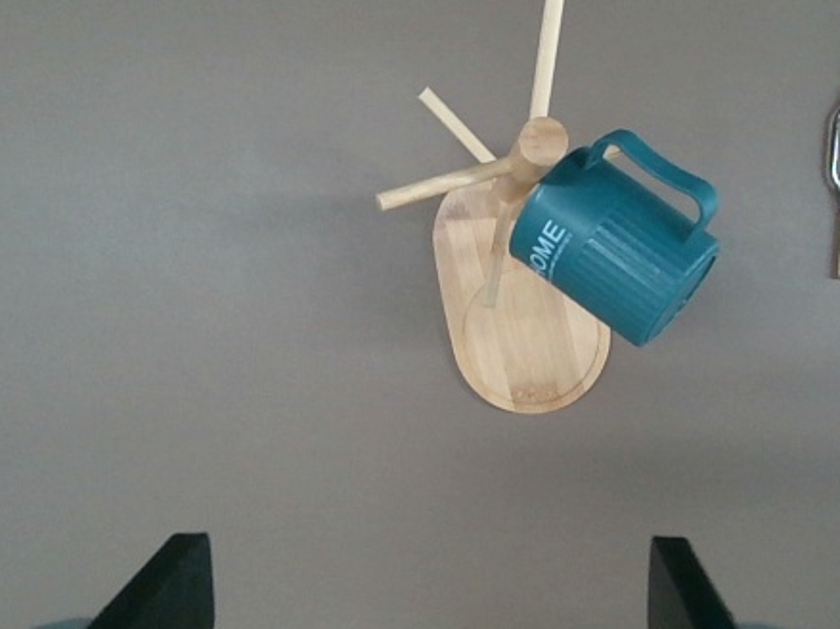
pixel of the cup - (615, 239)
